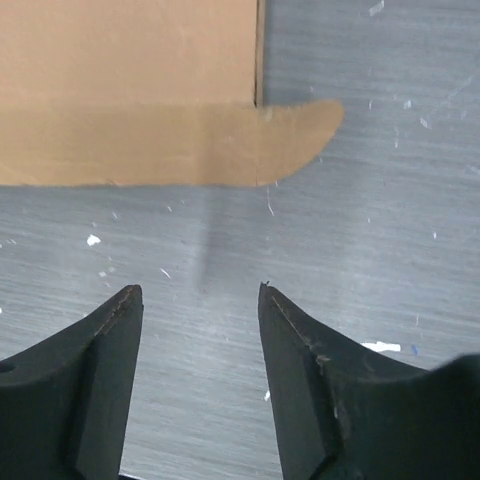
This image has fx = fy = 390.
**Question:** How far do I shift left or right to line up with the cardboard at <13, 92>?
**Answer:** left 11.7 cm

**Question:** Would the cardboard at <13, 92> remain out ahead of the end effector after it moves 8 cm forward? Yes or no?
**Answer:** yes

